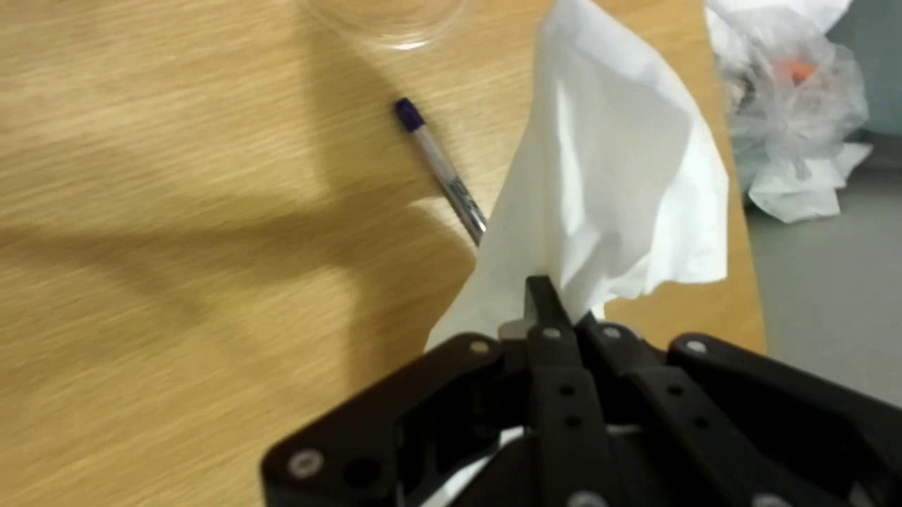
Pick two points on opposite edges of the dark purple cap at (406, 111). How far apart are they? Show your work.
True size ≈ 1.4 cm
Edges: (399, 100), (417, 128)
Size in pixels = √((417 − 399)² + (128 − 100)²) = 33 px
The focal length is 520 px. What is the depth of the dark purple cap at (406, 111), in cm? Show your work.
Distance from the camera = focal length × true size / size in pixels = 520 × 1.4 / 33 = 22.1 cm
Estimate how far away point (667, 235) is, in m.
0.141
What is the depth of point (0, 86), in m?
0.182
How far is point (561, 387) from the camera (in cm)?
9.8
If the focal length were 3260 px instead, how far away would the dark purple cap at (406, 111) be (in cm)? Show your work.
Distance from the camera = focal length × true size / size in pixels = 3260 × 1.4 / 33 = 138.3 cm
